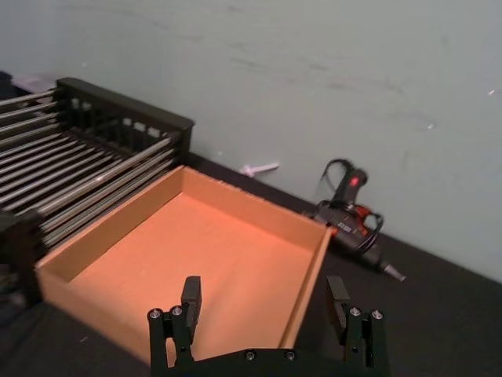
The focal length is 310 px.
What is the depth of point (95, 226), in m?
0.277
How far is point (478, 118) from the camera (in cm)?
32.8
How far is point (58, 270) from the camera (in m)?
0.253
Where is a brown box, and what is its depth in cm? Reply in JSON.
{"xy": [255, 253], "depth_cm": 34.6}
